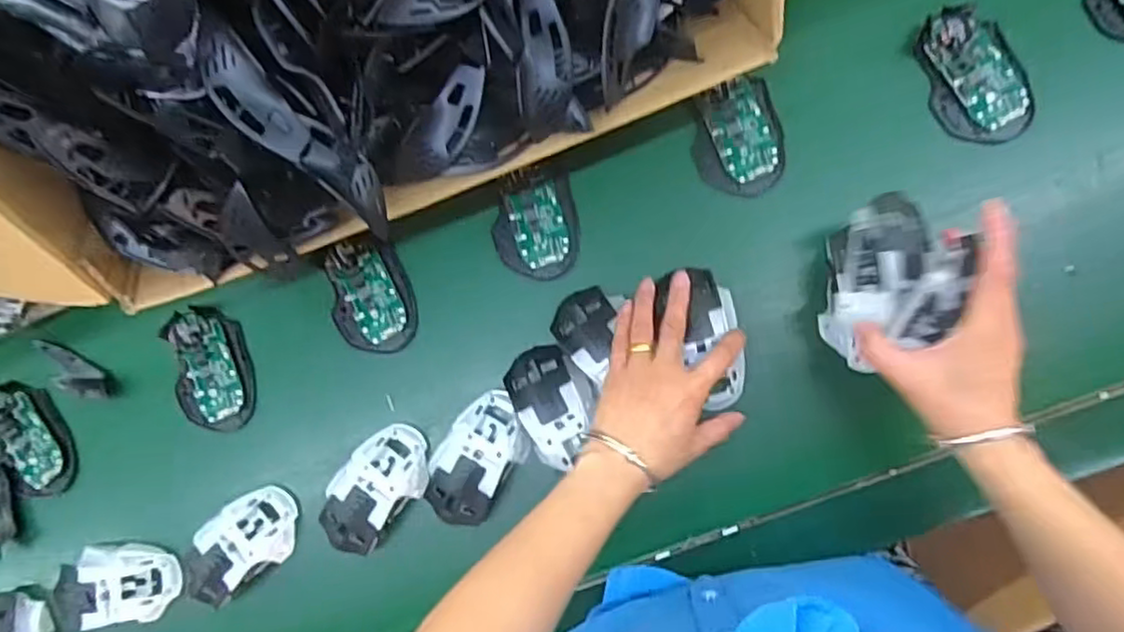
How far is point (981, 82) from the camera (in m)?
0.529
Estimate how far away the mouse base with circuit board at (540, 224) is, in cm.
57.9
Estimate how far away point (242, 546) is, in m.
0.557
